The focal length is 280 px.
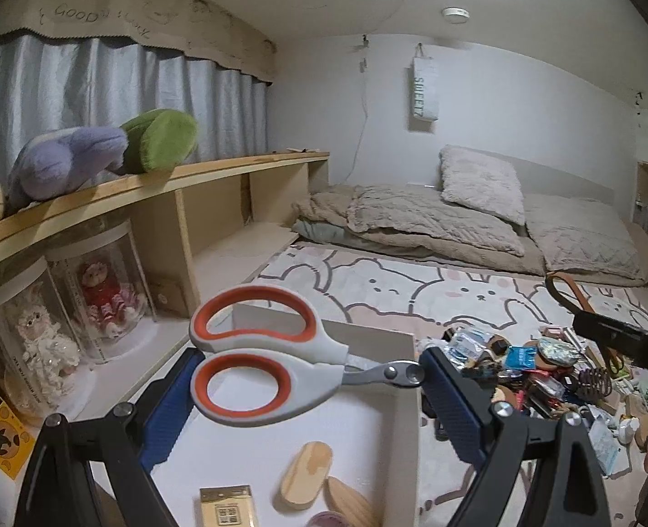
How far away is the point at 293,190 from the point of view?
1055 mm

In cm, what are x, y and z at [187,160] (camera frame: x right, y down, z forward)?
(-42.5, -33.0, 77.1)

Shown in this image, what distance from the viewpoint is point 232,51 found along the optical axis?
845 mm

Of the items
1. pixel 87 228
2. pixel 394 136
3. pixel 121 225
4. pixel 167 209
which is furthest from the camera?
pixel 394 136

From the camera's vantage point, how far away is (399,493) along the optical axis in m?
0.19

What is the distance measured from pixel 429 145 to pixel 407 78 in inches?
13.52

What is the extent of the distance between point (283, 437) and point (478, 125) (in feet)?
4.58

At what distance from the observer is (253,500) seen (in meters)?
0.21

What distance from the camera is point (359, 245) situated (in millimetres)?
936

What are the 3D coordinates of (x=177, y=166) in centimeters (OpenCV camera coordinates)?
(-22.9, -15.7, 38.3)

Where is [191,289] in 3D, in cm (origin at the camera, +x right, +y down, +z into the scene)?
(-23.8, 4.6, 46.3)

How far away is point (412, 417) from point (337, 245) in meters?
0.74

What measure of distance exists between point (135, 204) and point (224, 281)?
295mm

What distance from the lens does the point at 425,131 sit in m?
1.15

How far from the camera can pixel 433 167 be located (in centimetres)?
120.7

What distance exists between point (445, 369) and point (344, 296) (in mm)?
580

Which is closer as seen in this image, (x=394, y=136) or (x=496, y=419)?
(x=496, y=419)

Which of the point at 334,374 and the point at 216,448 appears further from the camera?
the point at 216,448

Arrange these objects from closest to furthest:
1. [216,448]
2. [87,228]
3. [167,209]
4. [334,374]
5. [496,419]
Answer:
[496,419] → [334,374] → [216,448] → [87,228] → [167,209]

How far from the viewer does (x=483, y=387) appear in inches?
13.22

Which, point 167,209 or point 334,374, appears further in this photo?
point 167,209

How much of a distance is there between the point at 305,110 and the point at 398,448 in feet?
4.57

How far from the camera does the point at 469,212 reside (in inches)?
37.90
